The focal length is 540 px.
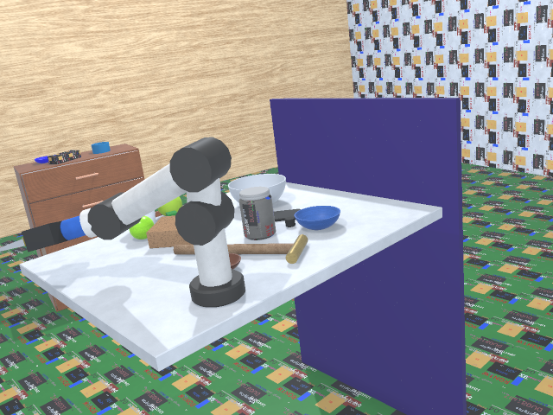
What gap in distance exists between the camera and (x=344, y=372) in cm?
203.9

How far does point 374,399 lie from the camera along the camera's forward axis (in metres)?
1.947

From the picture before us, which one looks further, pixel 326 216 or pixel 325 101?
pixel 325 101

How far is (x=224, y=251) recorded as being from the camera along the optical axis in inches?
41.12

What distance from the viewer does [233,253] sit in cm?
123.6

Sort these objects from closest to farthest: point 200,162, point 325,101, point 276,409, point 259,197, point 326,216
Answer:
1. point 200,162
2. point 259,197
3. point 326,216
4. point 325,101
5. point 276,409

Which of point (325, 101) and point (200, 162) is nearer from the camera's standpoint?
point (200, 162)

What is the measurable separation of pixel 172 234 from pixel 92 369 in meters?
1.291

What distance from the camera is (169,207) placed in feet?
5.287

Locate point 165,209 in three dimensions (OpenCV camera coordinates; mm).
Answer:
(-330, 6, 1613)

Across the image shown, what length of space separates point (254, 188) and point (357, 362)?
36.01 inches

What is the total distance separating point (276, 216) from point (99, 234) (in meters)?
0.493

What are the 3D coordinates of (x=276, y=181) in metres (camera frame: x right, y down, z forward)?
(0.001, -0.079, 1.691)

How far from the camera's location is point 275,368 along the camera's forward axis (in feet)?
7.230

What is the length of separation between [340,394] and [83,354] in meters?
1.232

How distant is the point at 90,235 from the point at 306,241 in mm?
489

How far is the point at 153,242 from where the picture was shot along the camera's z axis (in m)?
1.392

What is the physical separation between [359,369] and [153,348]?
47.91 inches

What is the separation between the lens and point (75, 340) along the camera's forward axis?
2.632m

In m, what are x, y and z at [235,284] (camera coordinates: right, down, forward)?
(-0.079, 0.148, 1.049)

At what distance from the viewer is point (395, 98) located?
151.9cm

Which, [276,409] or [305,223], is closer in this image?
[305,223]

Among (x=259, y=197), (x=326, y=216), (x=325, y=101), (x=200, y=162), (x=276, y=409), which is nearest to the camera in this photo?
(x=200, y=162)
